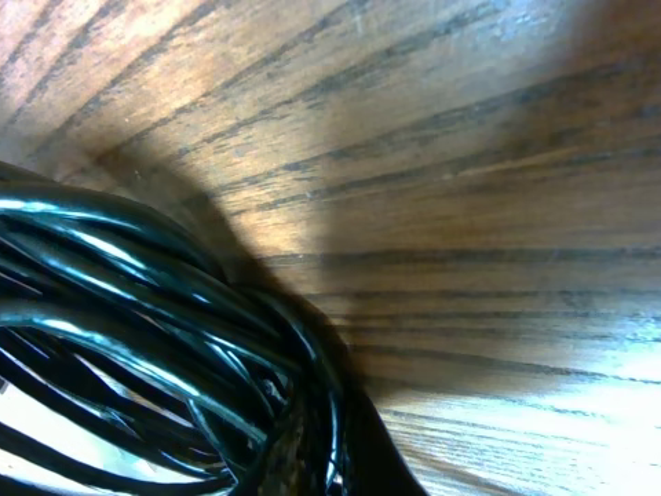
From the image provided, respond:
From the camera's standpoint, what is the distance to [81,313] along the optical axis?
0.083m

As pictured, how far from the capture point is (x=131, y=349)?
0.272ft

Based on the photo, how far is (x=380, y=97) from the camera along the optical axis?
55 millimetres

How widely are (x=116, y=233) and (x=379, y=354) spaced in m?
0.053

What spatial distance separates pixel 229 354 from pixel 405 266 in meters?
0.039

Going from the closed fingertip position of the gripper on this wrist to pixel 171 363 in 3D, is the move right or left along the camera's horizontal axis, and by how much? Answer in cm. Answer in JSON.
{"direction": "left", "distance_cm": 3.2}

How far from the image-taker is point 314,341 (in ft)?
0.285

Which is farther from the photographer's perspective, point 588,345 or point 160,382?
point 160,382

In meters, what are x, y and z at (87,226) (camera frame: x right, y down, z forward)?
(-0.042, -0.004, 0.078)

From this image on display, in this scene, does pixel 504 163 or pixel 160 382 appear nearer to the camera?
pixel 504 163

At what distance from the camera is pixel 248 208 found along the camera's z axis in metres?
0.078

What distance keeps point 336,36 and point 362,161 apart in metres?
0.016

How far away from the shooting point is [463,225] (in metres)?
0.060

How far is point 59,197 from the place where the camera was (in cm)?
7.6

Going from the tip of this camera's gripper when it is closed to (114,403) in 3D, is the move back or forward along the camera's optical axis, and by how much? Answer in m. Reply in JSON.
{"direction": "forward", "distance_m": 0.020}

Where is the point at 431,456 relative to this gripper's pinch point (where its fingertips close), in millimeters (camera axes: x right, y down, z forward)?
(20, 12, 4)

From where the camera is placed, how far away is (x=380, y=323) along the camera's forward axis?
80 mm

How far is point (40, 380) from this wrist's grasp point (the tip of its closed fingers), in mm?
76

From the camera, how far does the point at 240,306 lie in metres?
0.084

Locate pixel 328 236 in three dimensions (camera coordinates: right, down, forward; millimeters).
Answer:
(0, -2, 73)

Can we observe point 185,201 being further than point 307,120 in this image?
Yes

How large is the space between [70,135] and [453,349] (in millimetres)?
84

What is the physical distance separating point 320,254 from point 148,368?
0.040 m

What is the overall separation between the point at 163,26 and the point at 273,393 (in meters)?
0.067

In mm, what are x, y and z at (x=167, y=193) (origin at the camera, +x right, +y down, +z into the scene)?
(-31, -10, 86)
